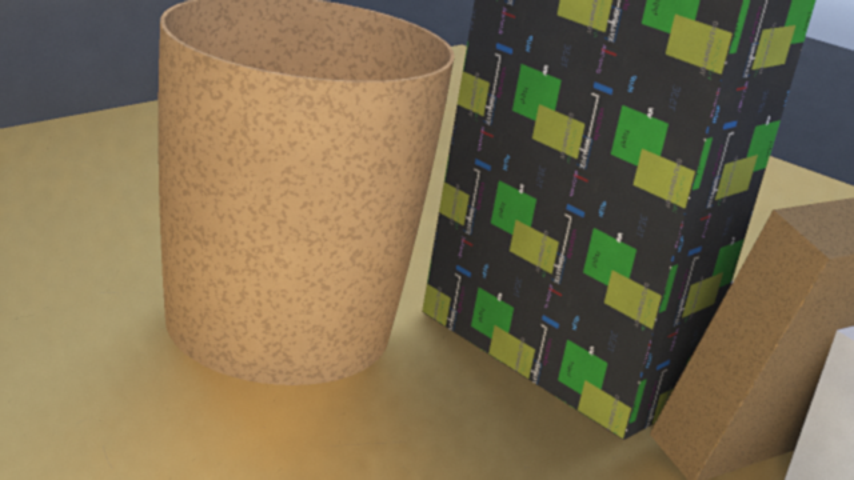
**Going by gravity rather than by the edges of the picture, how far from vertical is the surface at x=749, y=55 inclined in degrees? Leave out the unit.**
0

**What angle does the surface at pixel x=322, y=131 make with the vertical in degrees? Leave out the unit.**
2

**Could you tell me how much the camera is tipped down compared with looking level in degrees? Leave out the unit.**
25

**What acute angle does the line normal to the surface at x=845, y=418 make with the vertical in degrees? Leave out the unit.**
90

